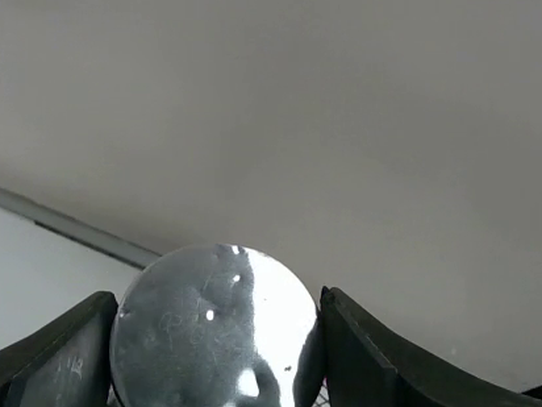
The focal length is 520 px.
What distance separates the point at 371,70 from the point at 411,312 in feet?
0.89

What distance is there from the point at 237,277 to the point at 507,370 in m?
0.48

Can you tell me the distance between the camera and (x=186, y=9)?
0.30 m

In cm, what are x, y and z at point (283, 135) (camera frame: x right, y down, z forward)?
(0.8, -4.6, 36.1)

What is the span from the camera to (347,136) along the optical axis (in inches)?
13.62

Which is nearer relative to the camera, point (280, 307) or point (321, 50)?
point (280, 307)

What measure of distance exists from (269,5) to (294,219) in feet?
0.61

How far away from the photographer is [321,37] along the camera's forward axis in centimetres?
29.6

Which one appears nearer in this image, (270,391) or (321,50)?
(270,391)

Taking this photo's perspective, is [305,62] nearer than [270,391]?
No

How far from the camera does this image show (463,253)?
40.6 centimetres

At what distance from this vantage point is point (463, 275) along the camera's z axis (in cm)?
42.8

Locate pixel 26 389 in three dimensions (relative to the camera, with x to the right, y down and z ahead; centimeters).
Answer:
(-4.0, 3.1, 8.2)

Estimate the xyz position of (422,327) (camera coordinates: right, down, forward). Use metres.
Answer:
(0.147, 0.120, 0.508)

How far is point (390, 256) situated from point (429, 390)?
367 millimetres

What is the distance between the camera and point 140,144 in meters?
0.41

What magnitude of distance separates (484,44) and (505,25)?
1.3 centimetres

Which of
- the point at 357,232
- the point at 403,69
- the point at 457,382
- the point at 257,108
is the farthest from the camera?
the point at 357,232

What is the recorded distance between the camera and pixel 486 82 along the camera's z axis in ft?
0.95

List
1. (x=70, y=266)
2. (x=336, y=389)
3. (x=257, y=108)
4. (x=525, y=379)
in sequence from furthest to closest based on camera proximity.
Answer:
(x=525, y=379) > (x=70, y=266) > (x=257, y=108) > (x=336, y=389)

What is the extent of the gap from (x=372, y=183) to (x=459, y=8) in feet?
0.45

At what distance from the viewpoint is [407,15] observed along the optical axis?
0.895 feet

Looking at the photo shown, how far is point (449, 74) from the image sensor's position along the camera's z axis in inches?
11.53
